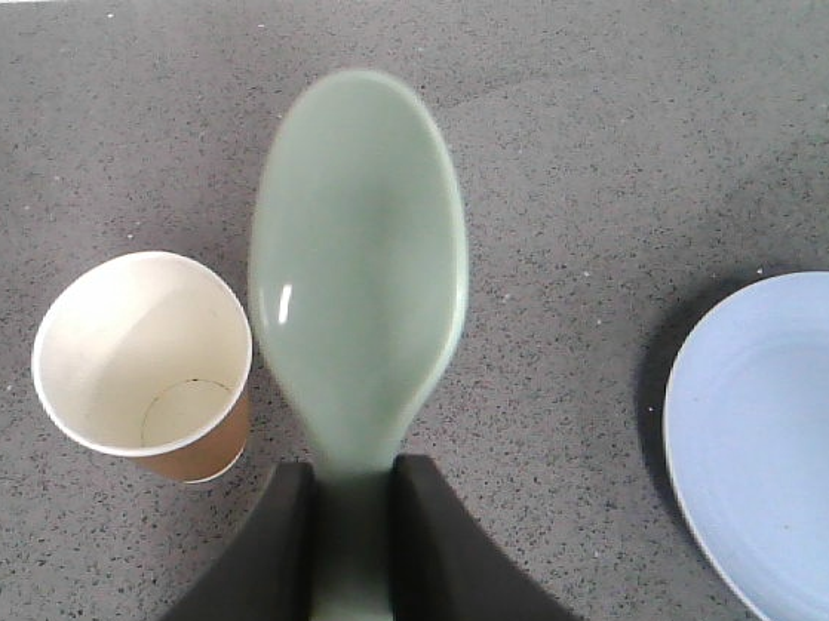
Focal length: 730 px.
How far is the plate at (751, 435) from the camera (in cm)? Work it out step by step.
Actual span: about 17.9 cm
Endpoints: (751, 286), (751, 608)
Span in the image = 608 - 286 = 322 px
Distance = focal length * actual span / span in the image = 730 * 17.9 / 322 = 40.6 cm
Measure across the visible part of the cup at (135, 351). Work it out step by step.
Actual span: about 9.0 cm
Endpoints: (44, 318), (245, 392)
Span in the image = sqrt((245 - 44)^2 + (392 - 318)^2) = 214 px
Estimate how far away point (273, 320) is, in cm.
12.3
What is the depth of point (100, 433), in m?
0.33
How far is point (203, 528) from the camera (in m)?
0.39
